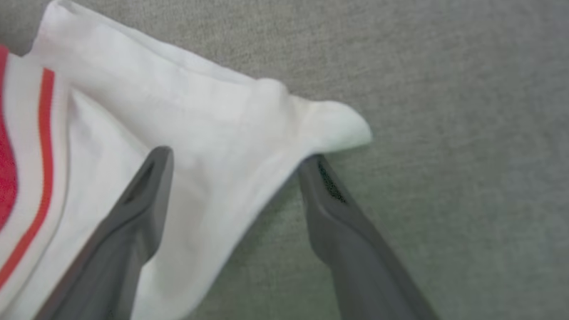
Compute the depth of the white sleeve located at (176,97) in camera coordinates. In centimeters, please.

13cm

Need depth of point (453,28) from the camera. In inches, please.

5in

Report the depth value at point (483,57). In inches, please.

5in

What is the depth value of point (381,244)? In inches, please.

3in

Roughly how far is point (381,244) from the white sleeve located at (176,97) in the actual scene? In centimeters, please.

9cm

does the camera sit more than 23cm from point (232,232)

no

